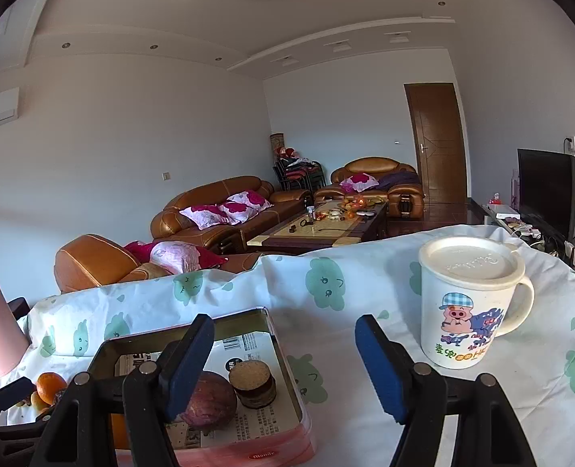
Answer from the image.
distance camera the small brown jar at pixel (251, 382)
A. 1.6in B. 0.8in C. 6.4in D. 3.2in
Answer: C. 6.4in
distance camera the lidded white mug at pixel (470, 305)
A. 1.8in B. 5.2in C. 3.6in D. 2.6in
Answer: B. 5.2in
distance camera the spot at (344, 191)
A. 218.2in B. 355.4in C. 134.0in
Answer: C. 134.0in
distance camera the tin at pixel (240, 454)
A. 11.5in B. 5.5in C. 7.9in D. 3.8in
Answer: D. 3.8in
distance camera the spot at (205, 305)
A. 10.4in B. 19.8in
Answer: A. 10.4in
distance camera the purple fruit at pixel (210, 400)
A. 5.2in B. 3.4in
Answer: A. 5.2in
